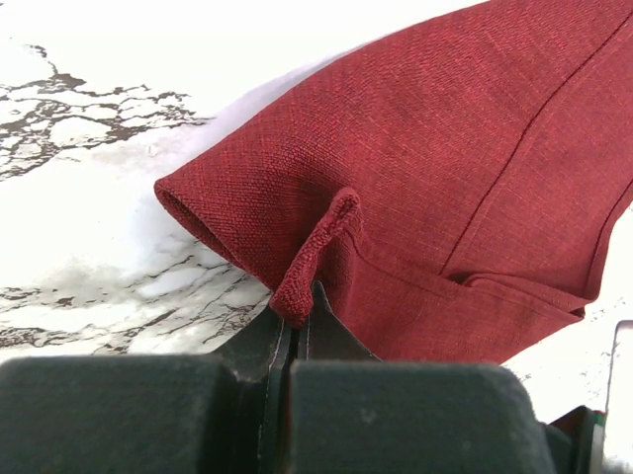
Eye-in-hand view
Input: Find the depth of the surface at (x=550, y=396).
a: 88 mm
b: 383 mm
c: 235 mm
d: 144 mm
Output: b
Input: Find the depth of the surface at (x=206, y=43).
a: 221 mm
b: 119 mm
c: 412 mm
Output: b
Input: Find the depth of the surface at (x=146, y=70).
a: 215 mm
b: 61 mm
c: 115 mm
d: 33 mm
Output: c
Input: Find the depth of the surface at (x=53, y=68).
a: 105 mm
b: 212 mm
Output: a
